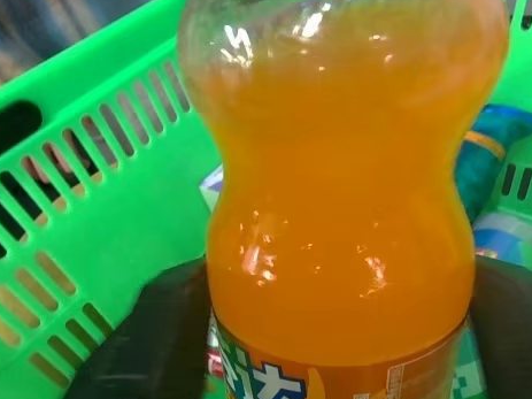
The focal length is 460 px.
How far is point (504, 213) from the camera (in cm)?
29.6
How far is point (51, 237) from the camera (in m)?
0.243
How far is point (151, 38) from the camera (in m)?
0.249
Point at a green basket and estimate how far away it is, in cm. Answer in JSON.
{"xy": [66, 253], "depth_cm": 25.1}
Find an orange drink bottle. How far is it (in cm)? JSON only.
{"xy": [341, 253], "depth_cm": 7.8}
